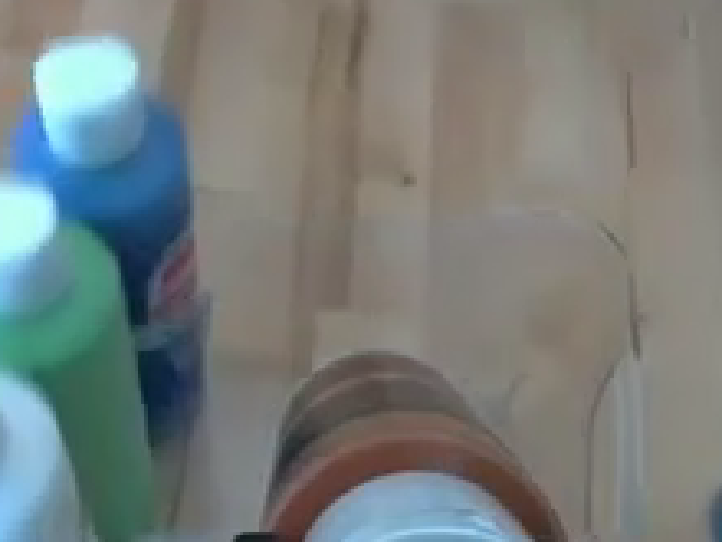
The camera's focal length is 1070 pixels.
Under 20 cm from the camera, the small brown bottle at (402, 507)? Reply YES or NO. YES.
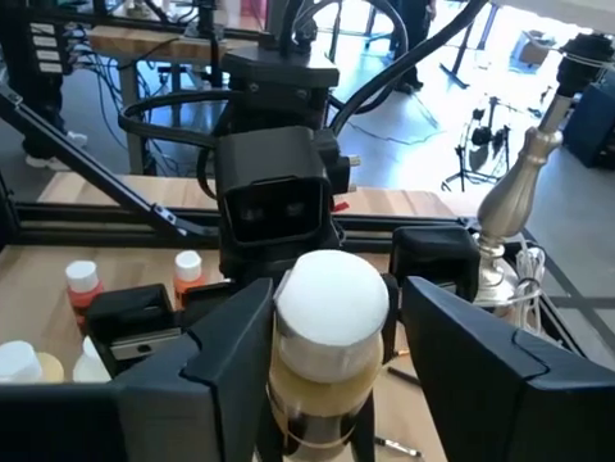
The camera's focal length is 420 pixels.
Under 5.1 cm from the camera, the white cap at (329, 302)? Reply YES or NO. NO.
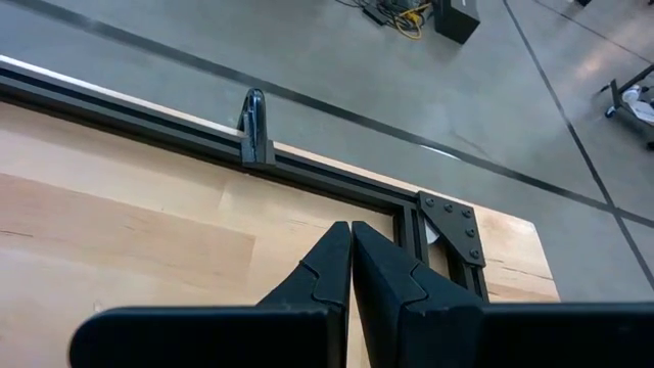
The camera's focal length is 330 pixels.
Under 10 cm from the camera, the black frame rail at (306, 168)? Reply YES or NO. NO.
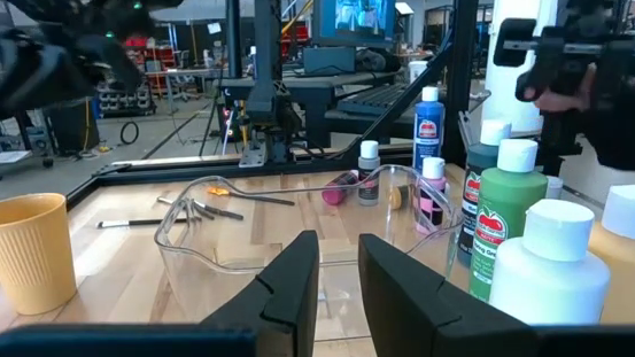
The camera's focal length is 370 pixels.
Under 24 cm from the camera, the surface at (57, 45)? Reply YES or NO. NO.
